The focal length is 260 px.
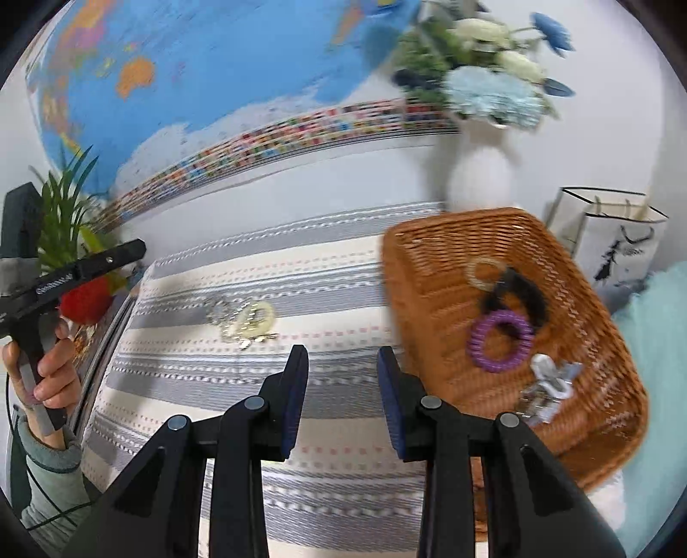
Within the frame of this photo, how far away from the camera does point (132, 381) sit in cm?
29.0

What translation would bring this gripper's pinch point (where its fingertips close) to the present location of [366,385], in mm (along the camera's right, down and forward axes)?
(20, 56, 102)

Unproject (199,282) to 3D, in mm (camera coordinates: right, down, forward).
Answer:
(-242, -5, 401)

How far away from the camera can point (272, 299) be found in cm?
33.8

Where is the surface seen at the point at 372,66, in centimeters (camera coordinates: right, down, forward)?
(3.9, -28.3, 25.3)

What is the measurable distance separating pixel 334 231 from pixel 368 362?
21.8 centimetres

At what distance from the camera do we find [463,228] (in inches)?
10.50

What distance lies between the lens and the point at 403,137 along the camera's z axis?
1.073 feet

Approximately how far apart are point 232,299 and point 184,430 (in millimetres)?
318

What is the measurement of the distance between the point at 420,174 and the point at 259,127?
25.1 centimetres

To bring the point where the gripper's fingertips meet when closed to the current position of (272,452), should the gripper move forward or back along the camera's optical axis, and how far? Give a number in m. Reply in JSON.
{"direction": "back", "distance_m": 0.066}

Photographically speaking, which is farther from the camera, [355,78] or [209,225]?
[209,225]

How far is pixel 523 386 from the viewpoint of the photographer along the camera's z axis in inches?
6.78

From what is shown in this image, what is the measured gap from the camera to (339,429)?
20.7cm

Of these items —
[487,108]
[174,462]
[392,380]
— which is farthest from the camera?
[487,108]

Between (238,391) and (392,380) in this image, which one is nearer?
(392,380)

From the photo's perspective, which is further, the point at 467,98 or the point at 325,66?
the point at 325,66

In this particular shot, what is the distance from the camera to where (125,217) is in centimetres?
42.7

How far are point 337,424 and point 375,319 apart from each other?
0.118 m

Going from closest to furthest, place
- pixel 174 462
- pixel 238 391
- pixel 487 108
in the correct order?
pixel 174 462 → pixel 487 108 → pixel 238 391

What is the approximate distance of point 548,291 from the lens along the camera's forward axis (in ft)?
0.694

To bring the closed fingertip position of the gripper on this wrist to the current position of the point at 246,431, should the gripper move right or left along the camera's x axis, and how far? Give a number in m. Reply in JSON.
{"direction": "left", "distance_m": 0.028}

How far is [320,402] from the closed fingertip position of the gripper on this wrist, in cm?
12.5

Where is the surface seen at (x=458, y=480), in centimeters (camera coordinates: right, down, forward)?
(2.6, 4.4, 4.4)

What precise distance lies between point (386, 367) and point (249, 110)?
37.6 cm

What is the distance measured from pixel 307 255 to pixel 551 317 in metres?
0.323

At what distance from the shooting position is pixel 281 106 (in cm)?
29.8
